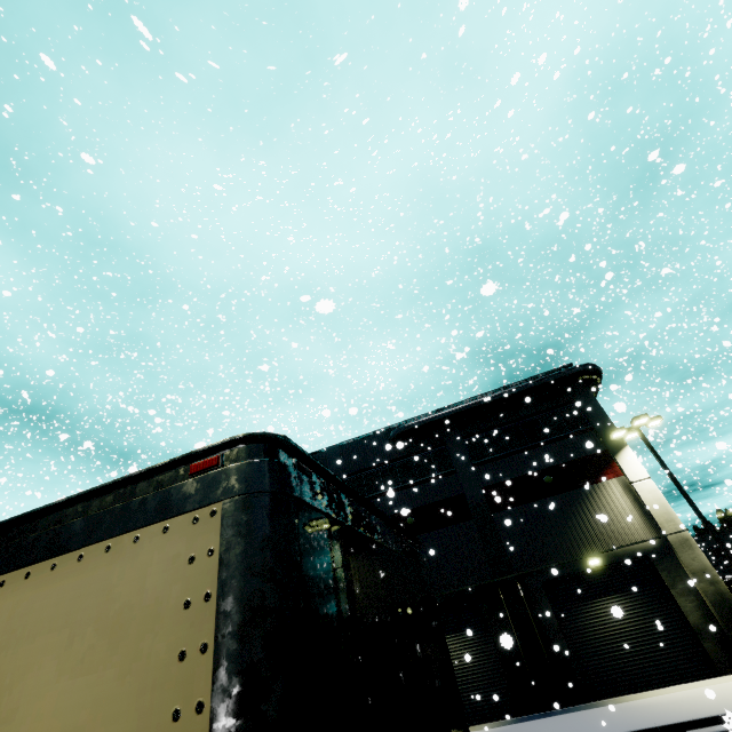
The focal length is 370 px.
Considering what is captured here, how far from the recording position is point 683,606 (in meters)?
15.7

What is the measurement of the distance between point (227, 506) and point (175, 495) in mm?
227

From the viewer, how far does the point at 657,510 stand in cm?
1756

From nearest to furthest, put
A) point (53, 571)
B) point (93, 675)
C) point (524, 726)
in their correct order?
1. point (93, 675)
2. point (53, 571)
3. point (524, 726)

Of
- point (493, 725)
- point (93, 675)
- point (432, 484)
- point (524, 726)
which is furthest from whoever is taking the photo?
point (432, 484)

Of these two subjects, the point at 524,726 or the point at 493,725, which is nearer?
the point at 524,726

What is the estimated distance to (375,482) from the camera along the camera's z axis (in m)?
23.4

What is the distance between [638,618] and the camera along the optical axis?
16172 millimetres

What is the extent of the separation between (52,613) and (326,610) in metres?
0.91

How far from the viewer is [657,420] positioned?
61.4ft

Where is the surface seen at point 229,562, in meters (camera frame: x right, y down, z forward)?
(-0.41, 0.59, 1.10)

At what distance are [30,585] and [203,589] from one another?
30.0 inches

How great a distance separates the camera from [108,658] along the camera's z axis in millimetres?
1066

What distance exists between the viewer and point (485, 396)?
22719mm

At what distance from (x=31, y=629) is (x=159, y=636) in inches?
21.3

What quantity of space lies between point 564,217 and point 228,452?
6760mm

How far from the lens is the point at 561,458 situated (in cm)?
2041

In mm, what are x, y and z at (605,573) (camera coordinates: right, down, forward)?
(11365, 9846, 17359)

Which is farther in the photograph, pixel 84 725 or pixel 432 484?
pixel 432 484

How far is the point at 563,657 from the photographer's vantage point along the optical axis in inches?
632

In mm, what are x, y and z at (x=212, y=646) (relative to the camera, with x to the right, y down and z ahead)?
(-415, 757, 987)

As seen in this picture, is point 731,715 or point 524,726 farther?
point 524,726

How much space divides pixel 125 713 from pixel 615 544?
22198 millimetres
